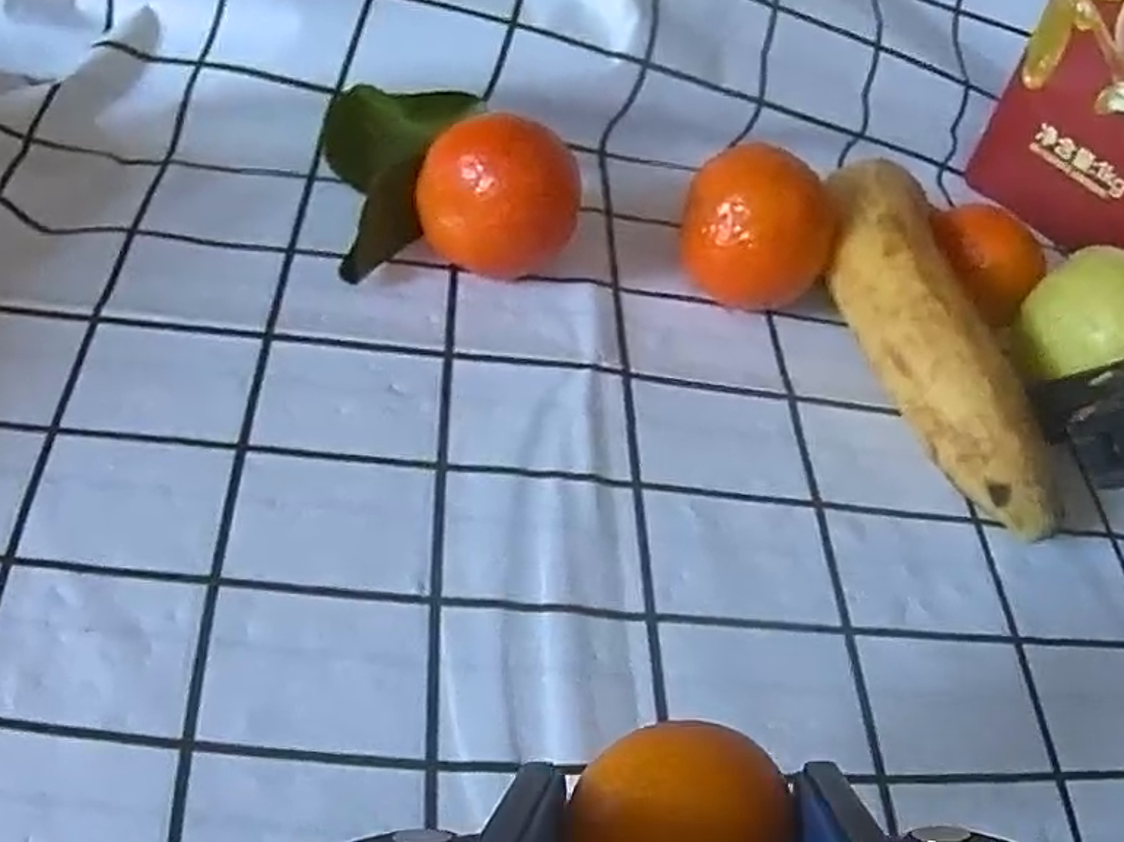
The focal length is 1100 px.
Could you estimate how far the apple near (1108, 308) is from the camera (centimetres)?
about 29 centimetres
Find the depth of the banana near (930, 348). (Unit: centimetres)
about 28 centimetres
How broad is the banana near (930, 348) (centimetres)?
about 3 centimetres
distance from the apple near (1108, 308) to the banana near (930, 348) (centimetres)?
about 6 centimetres
